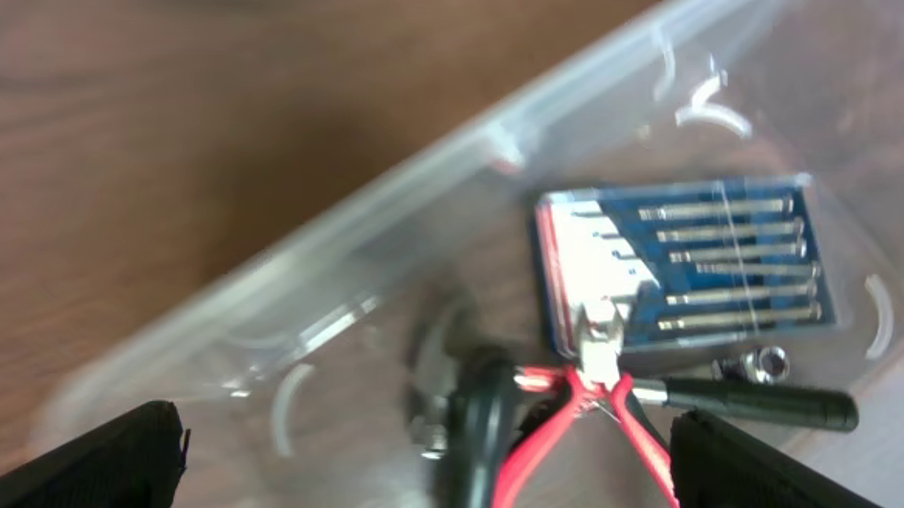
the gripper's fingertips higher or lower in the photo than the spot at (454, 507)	Higher
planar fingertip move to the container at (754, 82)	Right 7.0 inches, then up 1.5 inches
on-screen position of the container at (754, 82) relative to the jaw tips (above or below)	Above
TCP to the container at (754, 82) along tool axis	8.5 inches
